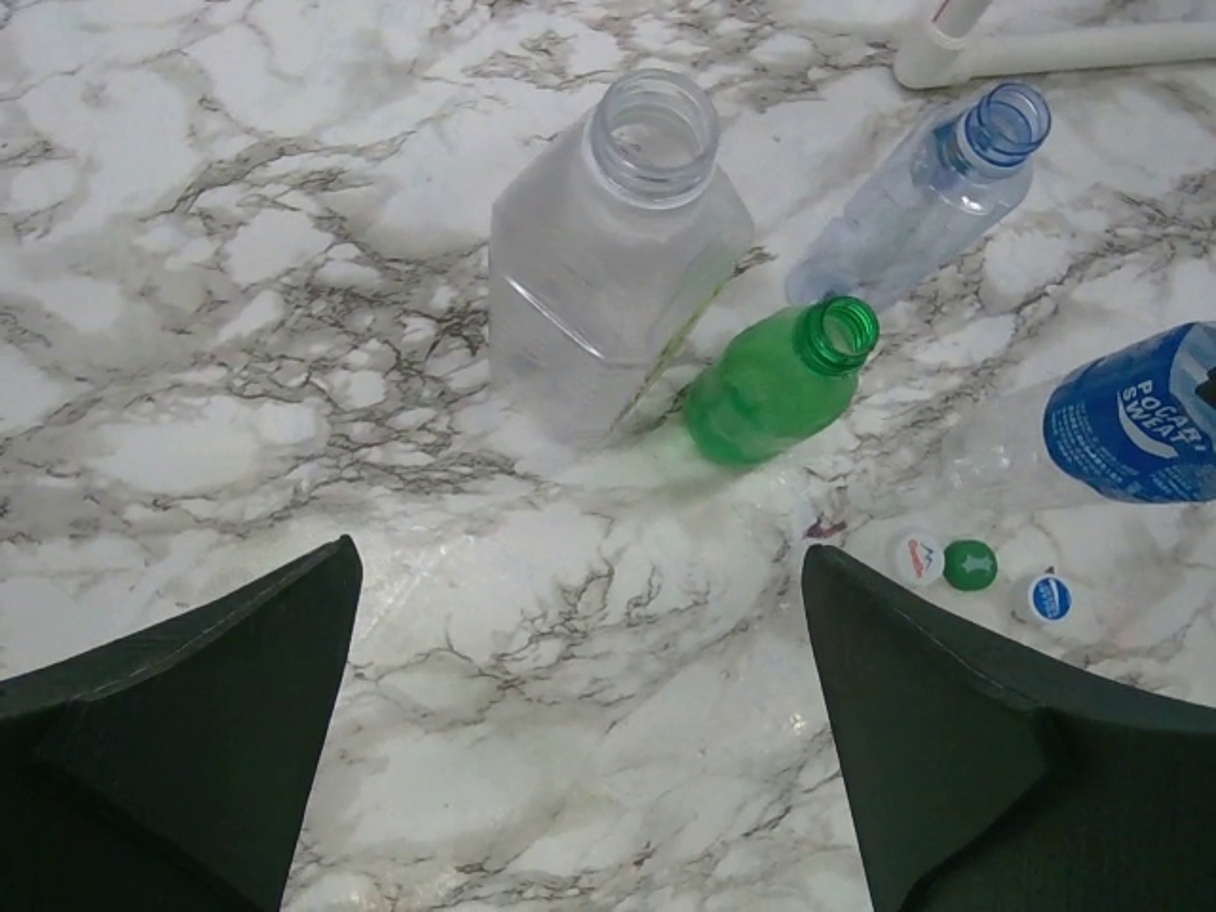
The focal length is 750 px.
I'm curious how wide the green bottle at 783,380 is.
~5.4cm.
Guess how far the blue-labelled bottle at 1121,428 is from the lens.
~28.7cm.
